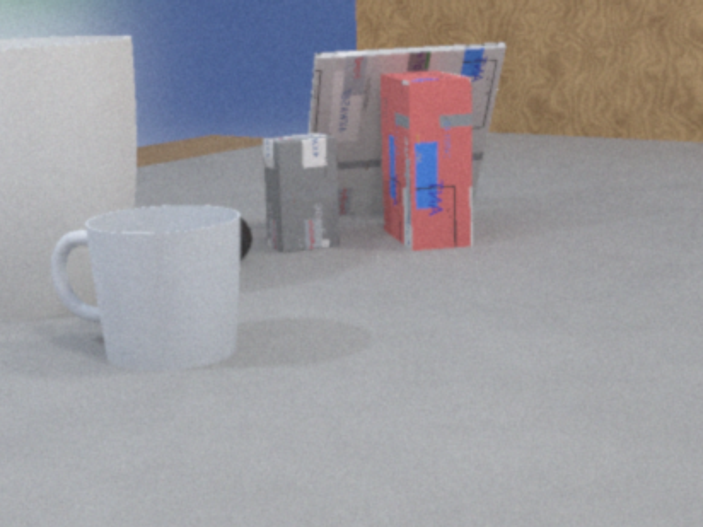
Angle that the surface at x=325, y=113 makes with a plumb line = 32°
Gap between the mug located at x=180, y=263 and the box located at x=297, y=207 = 24.6 centimeters
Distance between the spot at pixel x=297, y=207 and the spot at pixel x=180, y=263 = 34.3 centimeters
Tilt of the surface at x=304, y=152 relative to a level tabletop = 90°
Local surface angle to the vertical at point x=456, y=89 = 0°
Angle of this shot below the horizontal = 12°
